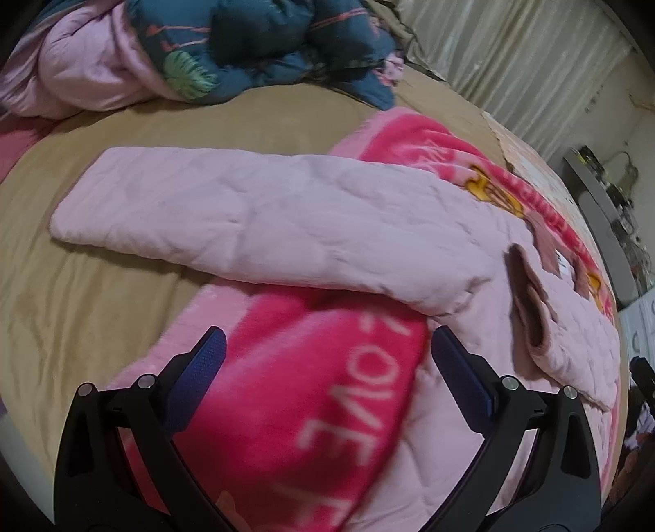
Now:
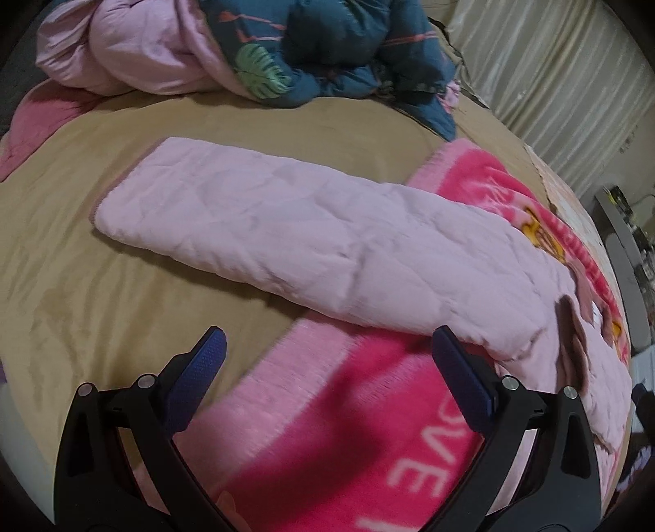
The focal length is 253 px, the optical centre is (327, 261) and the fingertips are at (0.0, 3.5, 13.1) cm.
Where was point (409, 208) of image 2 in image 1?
[314, 174]
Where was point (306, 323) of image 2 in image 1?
[209, 288]
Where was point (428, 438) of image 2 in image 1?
[339, 398]
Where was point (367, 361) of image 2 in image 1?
[265, 318]
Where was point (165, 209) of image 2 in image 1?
[99, 208]
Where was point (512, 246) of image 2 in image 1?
[438, 197]
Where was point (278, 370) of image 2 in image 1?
[184, 330]
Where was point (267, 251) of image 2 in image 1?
[169, 227]
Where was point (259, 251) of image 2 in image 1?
[163, 228]
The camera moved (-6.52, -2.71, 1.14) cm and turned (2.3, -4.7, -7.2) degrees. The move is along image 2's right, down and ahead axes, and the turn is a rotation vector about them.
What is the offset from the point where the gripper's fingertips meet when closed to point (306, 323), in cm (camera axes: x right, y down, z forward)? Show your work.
Same point in image 1: (209, 288)
Lens distortion: too large to triangulate
Estimated depth ≈ 17.9 cm
Right of the camera = (x - centre x) × depth / focal length = (306 - 327) × 17.9 / 253 = -1.5 cm
Down from the camera = (y - centre y) × depth / focal length = (323 - 261) × 17.9 / 253 = 4.4 cm
From the fingertips = (right, down, depth) - fingertips = (-1.5, 4.4, 17.9) - (0.0, 3.5, 13.1) = (-1.5, 0.9, 4.8) cm
Between the fingers? no
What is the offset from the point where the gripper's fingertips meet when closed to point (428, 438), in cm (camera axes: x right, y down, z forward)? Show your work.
Same point in image 1: (339, 398)
Lens distortion: too large to triangulate
Estimated depth ≈ 13.9 cm
Right of the camera ≈ 7.4 cm
Down from the camera ≈ 12.9 cm
From the fingertips = (right, down, depth) - fingertips = (7.4, 12.9, 13.9) - (0.0, 3.5, 13.1) = (7.4, 9.4, 0.8) cm
Between the fingers? no
